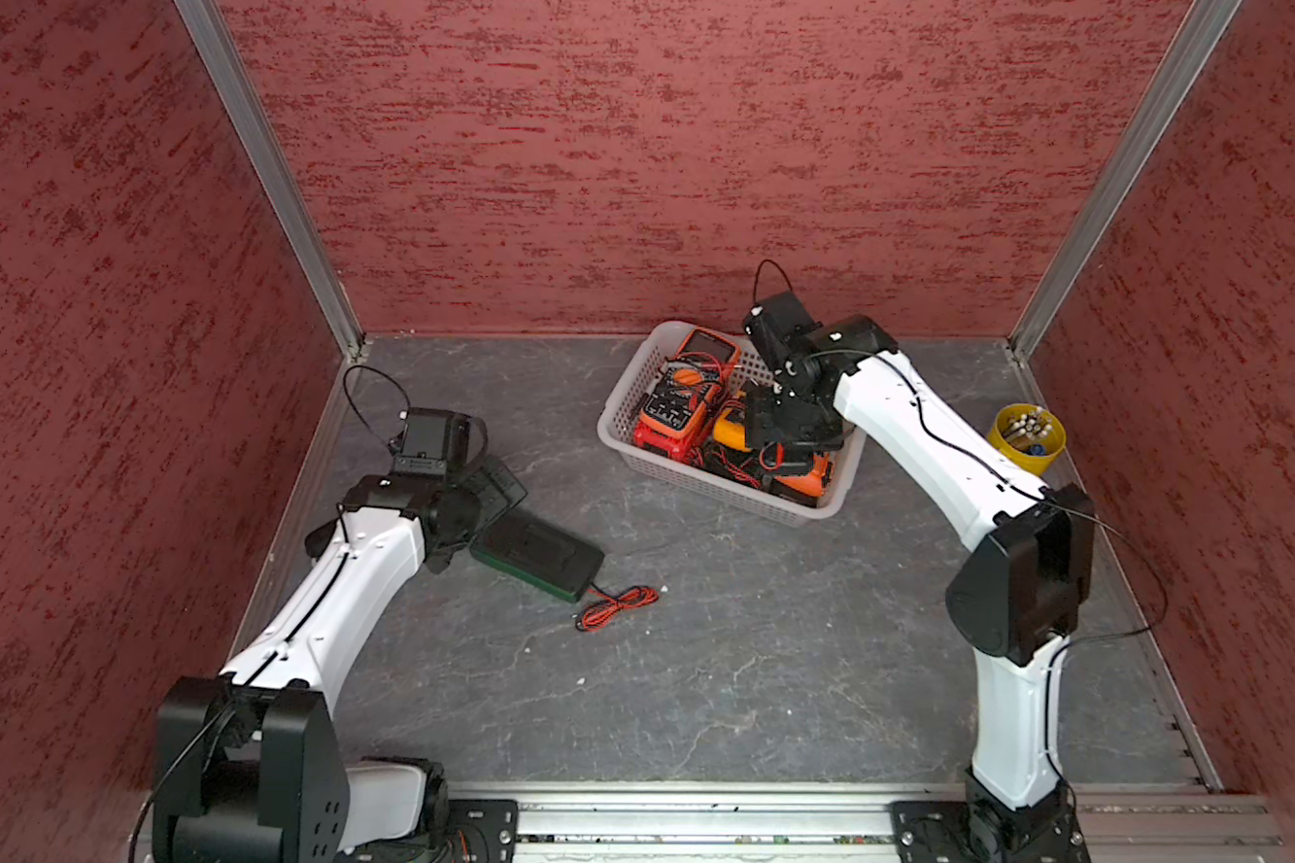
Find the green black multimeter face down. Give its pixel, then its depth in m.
(562, 564), 0.928 m
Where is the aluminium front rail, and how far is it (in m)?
(567, 838), 0.767 m
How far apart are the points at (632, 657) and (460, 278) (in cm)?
67.3
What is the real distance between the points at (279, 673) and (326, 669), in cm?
2.8
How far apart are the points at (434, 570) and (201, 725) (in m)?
0.389
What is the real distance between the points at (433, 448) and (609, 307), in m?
0.602
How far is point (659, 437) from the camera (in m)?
0.979
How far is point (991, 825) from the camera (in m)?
0.658
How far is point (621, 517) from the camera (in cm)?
100.8
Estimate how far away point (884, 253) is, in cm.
113.1
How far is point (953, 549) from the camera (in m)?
0.981
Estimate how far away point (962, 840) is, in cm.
74.7
